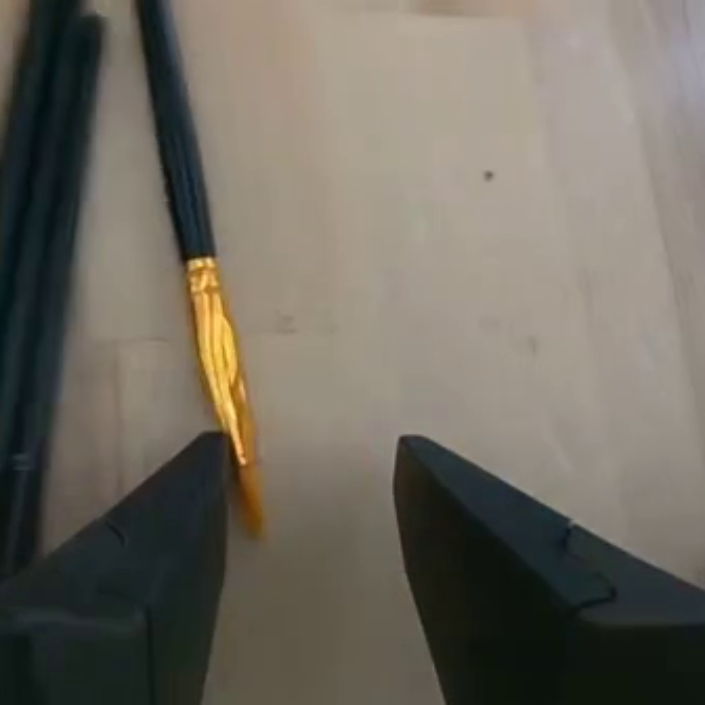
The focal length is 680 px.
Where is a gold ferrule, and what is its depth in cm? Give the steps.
Location: (215, 332)
Edges: (197, 258), (260, 534)
Size in pixels = sqrt((260 - 197)^2 + (534 - 258)^2) = 283 px
Actual size: about 4.8 cm
Depth = focal length * actual size / size in pixels = 680 * 4.8 / 283 = 11.5 cm
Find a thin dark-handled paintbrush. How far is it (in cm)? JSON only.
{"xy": [177, 139], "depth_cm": 12.1}
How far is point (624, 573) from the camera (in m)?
0.06
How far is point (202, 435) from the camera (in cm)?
10.2
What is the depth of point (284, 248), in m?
0.12
